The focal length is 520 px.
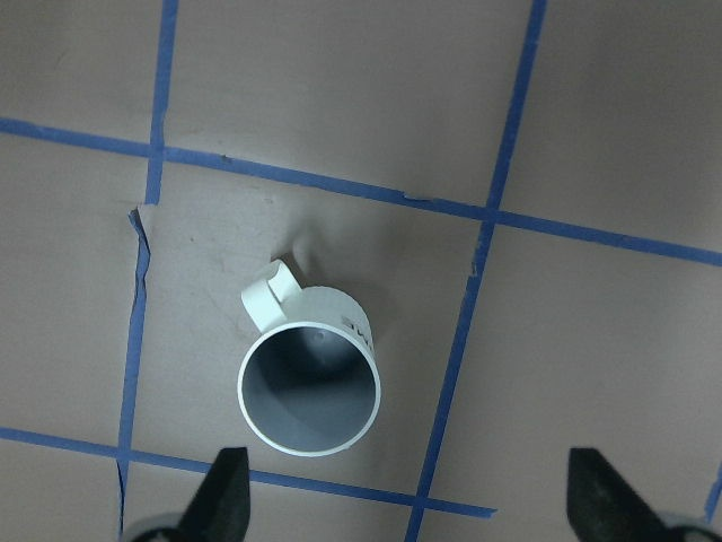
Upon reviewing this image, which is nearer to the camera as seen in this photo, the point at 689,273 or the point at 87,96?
the point at 87,96

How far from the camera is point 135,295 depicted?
388mm

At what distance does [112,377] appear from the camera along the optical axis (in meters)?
0.40

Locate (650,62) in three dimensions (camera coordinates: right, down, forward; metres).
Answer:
(0.198, -0.145, 0.360)

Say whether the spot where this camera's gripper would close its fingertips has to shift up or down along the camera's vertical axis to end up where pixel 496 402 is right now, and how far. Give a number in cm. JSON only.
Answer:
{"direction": "down", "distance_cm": 4.4}

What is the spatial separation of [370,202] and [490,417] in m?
0.19

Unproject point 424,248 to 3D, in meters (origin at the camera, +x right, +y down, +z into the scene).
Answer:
(0.045, -0.018, 0.385)

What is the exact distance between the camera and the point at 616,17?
0.35 metres

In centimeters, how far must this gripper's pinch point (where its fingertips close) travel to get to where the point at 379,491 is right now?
29.3

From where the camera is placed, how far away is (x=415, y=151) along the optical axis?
1.213 feet

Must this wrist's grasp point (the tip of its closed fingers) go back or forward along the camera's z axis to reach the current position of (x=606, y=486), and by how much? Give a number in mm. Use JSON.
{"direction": "back", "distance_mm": 37}

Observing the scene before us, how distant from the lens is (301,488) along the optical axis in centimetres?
42.6

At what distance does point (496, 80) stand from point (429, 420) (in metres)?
0.26

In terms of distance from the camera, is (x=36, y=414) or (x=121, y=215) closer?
(x=121, y=215)

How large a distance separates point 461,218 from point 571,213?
80 millimetres

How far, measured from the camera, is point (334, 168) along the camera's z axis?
371 millimetres

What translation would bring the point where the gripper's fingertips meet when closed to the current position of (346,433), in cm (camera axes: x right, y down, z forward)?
(-2.3, 4.1, 16.2)

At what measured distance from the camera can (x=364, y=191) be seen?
1.230ft

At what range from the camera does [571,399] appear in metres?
0.41

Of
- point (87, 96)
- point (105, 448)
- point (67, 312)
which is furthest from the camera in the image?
point (105, 448)

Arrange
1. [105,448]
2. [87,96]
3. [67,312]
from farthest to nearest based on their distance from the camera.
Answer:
1. [105,448]
2. [67,312]
3. [87,96]

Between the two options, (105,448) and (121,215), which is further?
(105,448)

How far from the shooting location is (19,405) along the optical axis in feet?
1.33

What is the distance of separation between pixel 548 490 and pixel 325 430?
21.6 centimetres

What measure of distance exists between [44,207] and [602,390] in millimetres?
440

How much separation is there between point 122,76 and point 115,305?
0.16 meters

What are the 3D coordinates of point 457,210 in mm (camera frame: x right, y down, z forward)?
(68, -45, 379)
